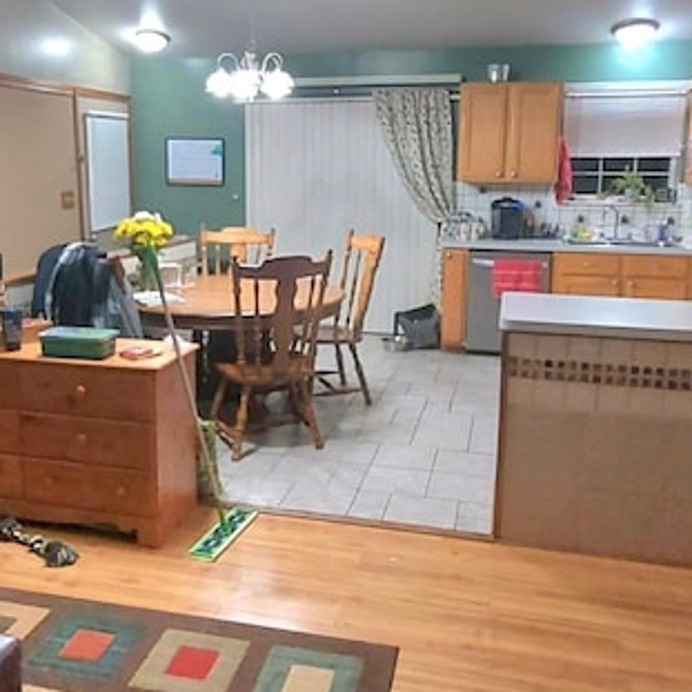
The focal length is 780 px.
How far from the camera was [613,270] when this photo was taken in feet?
18.3

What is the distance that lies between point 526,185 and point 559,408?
11.8ft

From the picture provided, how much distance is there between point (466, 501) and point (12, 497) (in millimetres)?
1841

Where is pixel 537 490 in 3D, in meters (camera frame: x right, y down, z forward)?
(0.70, 0.52, 3.00)

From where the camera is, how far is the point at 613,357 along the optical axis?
284cm

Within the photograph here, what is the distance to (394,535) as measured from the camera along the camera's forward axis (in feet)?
10.2

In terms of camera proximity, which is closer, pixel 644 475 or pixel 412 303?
pixel 644 475

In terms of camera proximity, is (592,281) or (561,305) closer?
(561,305)

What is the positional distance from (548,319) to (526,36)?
11.8ft

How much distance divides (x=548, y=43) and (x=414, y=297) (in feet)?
7.19

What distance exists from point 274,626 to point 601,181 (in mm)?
4719

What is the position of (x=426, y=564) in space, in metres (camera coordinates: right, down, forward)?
(0.28, 0.77, 2.90)

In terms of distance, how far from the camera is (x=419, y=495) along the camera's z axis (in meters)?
3.46

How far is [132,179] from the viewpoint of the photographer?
677 centimetres

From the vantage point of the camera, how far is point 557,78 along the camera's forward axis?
19.2 ft

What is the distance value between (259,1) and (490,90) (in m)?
1.83

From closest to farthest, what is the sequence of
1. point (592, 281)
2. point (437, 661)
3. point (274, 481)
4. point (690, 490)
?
1. point (437, 661)
2. point (690, 490)
3. point (274, 481)
4. point (592, 281)

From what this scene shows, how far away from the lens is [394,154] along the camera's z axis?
6.21 metres

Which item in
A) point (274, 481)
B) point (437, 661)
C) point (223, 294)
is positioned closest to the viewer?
point (437, 661)

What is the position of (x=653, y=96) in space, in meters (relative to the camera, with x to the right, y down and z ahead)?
(2.25, -1.86, 5.81)

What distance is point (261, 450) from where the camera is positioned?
3.93 m

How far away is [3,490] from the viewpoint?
9.96 feet

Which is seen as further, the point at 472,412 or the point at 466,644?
the point at 472,412
